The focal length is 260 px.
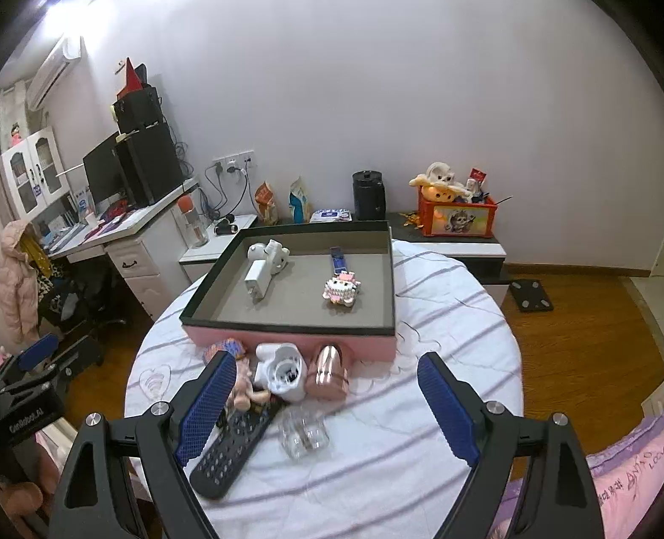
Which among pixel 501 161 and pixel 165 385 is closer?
pixel 165 385

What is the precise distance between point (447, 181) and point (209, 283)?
2.972 feet

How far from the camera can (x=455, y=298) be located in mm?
347

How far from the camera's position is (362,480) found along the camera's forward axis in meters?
0.181

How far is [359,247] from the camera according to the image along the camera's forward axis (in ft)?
1.510

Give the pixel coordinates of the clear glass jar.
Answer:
(304, 432)

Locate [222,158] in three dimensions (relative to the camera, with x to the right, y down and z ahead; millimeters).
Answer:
(-555, -579, 1177)

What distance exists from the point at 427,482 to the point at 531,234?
154.4 centimetres

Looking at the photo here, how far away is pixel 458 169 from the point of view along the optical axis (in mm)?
1081

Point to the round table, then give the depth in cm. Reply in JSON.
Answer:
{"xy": [401, 433], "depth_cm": 21.5}

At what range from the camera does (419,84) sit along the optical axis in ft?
2.856

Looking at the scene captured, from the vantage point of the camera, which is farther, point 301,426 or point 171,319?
point 171,319

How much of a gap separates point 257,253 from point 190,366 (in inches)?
8.47

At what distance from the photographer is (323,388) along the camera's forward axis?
0.794 ft

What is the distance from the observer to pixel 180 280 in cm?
113.4

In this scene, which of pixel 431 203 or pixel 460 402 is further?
pixel 431 203

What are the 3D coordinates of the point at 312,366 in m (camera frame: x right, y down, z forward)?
(-0.020, 0.102, 0.261)

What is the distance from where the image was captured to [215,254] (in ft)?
3.606

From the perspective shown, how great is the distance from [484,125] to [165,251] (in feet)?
5.185
